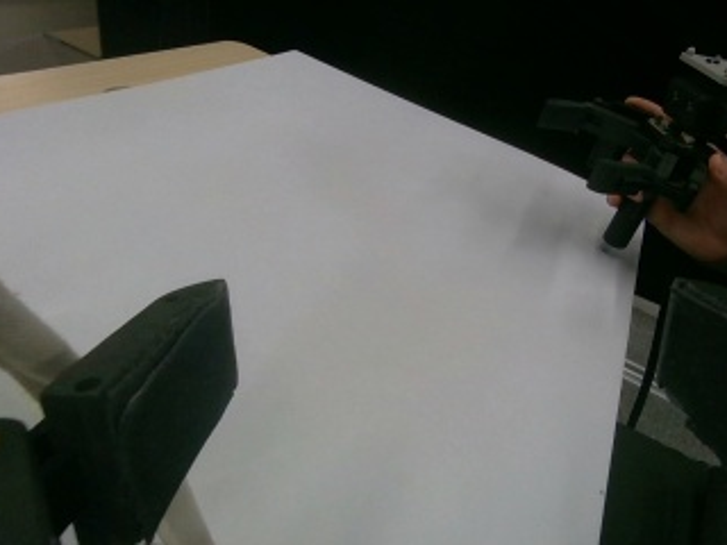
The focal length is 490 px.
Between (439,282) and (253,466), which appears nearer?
(253,466)

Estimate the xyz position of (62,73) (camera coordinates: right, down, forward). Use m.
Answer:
(-0.304, -0.202, 0.516)

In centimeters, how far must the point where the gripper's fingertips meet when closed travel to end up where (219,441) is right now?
16.3

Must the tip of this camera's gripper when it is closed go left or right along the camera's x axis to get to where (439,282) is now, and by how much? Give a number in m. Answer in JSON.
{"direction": "right", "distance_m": 0.038}

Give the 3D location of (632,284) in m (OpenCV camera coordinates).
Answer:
(0.239, 0.011, 0.420)

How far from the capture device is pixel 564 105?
392 millimetres

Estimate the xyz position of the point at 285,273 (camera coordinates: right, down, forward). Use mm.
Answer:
(-51, 1, 328)

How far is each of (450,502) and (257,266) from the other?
0.185 metres

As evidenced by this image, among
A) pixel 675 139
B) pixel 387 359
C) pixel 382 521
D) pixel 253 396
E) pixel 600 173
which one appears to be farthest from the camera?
pixel 675 139

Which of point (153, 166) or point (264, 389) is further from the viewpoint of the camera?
point (153, 166)

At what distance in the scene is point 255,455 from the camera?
9.03 inches

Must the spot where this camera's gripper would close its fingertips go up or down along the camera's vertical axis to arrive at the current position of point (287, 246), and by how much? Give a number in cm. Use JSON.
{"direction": "up", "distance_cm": 2.5}

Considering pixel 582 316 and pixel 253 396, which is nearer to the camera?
pixel 253 396

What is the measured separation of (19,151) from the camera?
14.32 inches

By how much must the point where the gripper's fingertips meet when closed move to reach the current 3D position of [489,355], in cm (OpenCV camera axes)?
(6.3, 4.7, 20.1)

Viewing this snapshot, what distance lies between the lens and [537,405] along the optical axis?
0.289m

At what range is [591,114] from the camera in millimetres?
396

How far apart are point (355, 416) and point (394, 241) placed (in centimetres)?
16.5

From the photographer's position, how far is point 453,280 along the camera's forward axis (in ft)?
1.193

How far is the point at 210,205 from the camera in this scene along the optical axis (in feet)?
1.204

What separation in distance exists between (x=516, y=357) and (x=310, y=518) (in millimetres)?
170

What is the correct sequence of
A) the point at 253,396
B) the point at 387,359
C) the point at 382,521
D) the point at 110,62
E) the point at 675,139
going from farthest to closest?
the point at 110,62, the point at 675,139, the point at 387,359, the point at 253,396, the point at 382,521

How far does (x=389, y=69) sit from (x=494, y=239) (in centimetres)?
58.8

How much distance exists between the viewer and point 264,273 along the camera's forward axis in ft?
1.063

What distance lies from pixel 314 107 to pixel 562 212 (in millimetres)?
287

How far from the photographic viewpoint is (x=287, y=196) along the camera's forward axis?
1.309ft

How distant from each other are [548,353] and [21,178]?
1.223ft
